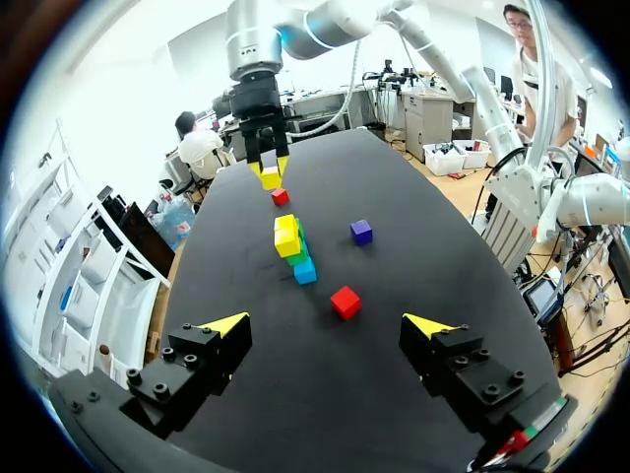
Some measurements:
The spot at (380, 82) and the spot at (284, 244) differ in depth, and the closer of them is the spot at (284, 244).
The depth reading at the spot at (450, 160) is 1.63 m.
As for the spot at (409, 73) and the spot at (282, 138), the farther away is the spot at (409, 73).
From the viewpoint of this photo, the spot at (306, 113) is 2.59 m away.
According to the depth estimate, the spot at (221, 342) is 0.07 m from the camera.
